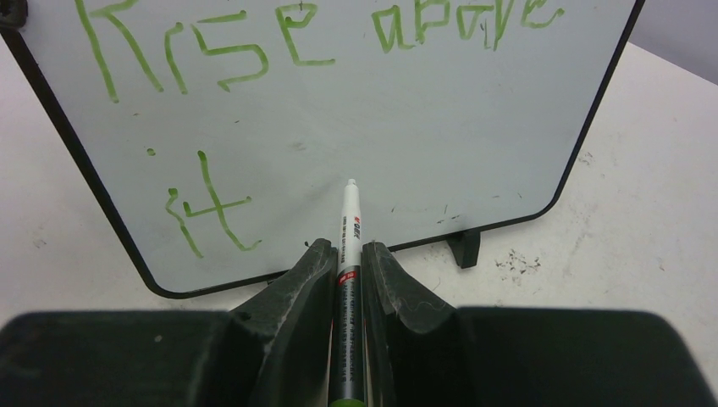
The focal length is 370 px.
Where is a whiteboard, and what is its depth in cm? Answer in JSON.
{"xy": [240, 103], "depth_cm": 16.9}
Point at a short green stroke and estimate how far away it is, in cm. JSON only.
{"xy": [288, 23], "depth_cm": 15.1}
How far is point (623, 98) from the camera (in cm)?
39.2
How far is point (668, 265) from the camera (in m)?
0.302
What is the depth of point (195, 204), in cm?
20.2
